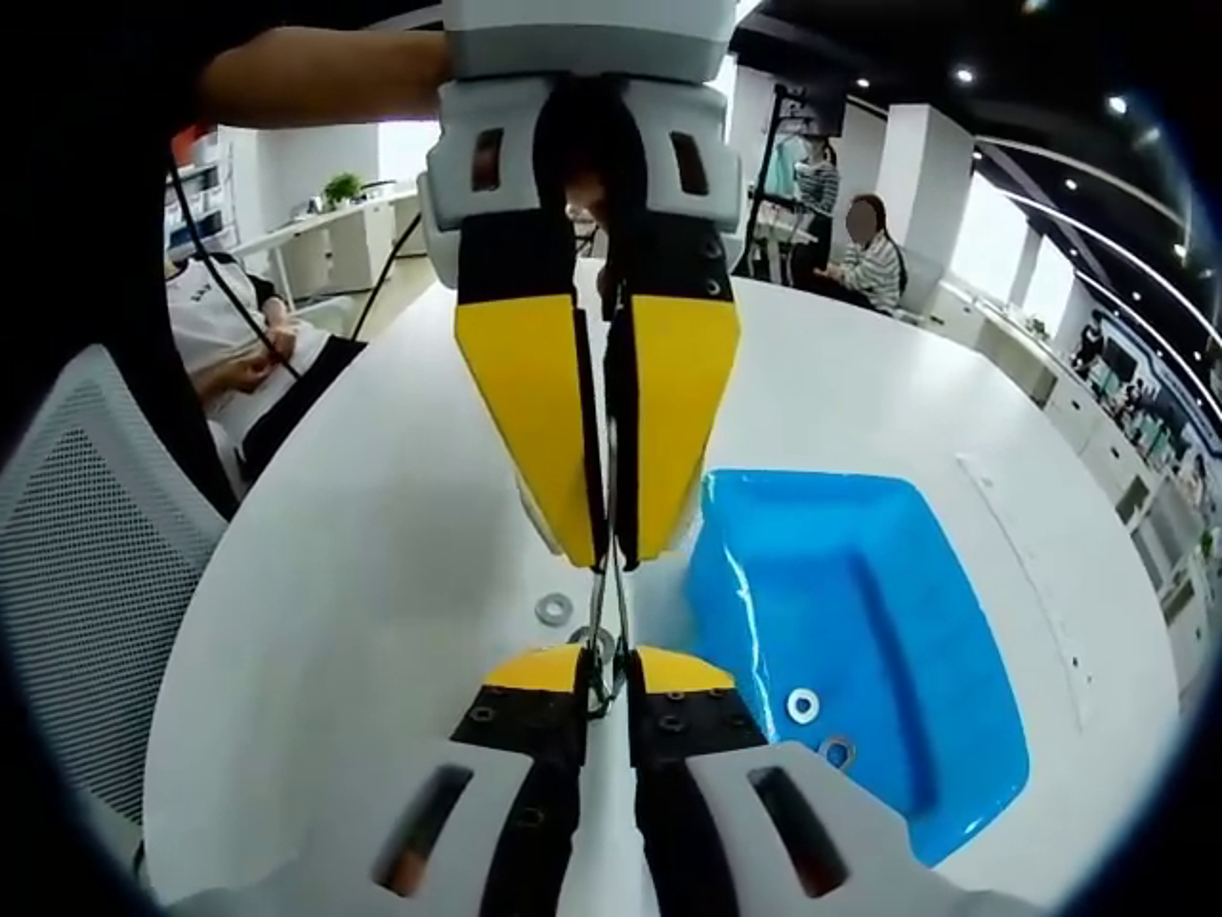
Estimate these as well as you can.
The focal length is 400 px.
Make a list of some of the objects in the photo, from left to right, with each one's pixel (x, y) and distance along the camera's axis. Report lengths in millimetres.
- white cabinet: [306, 266], 2304 mm
- green potted plant: [337, 191], 2175 mm
- white cabinet: [361, 241], 2284 mm
- white cabinet: [405, 209], 2805 mm
- metal washer: [554, 608], 163 mm
- metal washer: [802, 703], 132 mm
- blue plastic tray: [835, 604], 170 mm

